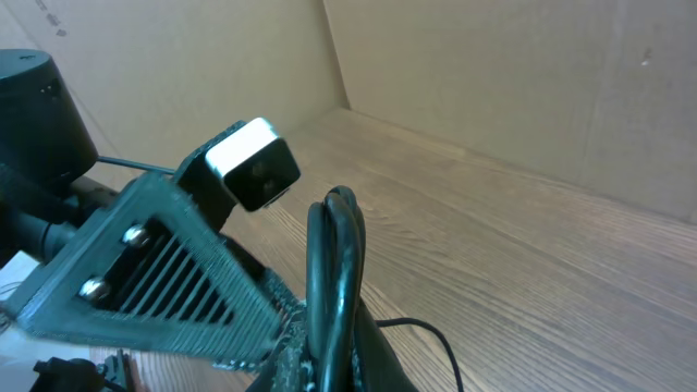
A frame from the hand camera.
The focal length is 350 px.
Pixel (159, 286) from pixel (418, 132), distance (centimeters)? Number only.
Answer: 82.0
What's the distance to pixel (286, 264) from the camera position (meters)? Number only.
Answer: 0.646
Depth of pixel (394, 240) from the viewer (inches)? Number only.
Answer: 24.4
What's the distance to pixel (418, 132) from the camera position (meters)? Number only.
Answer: 0.881
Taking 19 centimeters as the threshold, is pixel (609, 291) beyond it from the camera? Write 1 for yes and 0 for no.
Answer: 1
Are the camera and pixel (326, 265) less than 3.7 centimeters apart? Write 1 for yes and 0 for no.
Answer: 0
